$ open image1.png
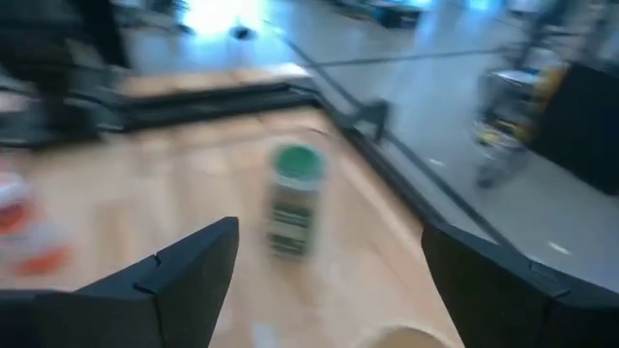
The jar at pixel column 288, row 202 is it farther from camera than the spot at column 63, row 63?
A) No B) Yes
A)

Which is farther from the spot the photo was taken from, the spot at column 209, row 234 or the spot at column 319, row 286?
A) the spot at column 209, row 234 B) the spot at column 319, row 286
B)

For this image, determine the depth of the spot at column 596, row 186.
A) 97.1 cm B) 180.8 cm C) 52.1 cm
B)

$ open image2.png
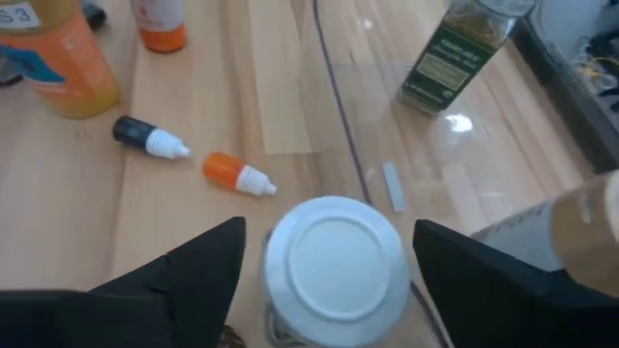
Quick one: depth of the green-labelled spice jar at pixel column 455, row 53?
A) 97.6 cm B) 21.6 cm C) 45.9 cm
B)

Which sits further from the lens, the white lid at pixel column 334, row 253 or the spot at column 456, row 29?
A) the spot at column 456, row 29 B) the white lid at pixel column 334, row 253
A)

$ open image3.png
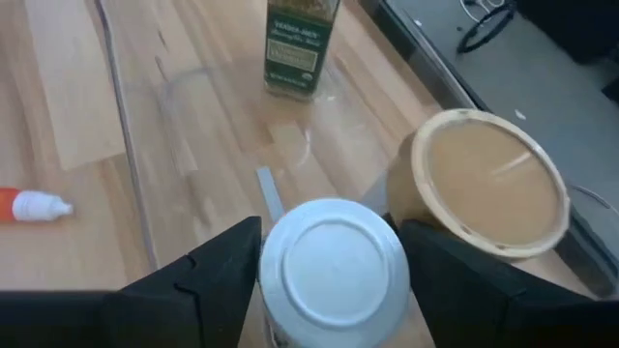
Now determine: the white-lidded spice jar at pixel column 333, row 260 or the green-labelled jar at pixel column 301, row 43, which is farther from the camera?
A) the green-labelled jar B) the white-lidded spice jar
A)

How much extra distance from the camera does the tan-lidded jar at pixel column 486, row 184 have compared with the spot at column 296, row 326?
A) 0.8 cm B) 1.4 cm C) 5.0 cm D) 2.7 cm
D)

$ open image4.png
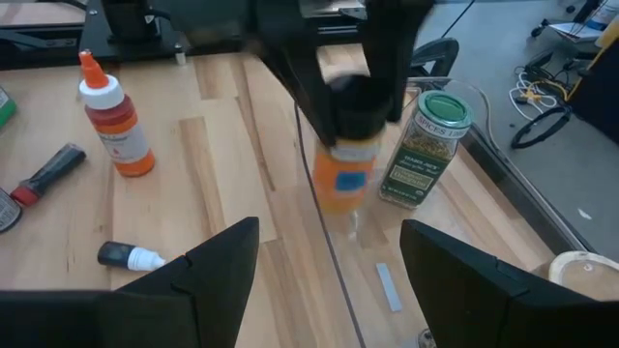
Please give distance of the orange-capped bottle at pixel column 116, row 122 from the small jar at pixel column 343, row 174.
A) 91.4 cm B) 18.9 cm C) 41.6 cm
B)

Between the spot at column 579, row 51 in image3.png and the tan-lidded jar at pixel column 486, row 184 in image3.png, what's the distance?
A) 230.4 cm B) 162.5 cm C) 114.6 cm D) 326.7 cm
A)

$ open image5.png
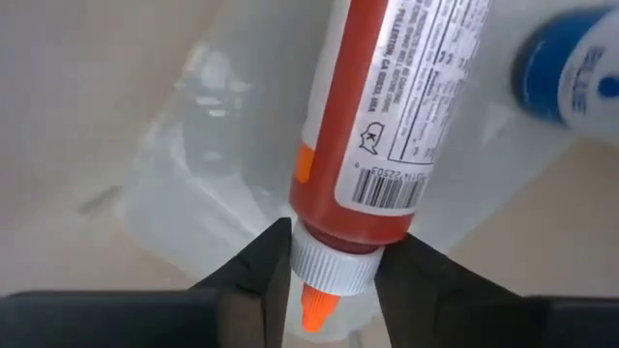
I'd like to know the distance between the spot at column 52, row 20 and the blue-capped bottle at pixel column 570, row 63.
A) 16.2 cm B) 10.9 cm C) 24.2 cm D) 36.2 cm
A)

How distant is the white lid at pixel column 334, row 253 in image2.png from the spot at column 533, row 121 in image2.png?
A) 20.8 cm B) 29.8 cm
B)

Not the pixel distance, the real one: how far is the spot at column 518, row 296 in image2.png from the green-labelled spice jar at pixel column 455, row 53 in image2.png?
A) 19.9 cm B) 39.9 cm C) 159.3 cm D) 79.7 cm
A)

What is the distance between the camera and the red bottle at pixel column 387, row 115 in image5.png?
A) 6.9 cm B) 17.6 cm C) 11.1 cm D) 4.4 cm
A)

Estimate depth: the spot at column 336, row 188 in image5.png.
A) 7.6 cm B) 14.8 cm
A)

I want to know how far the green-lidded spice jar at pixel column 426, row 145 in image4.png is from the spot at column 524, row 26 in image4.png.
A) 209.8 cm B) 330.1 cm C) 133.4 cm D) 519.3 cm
B)

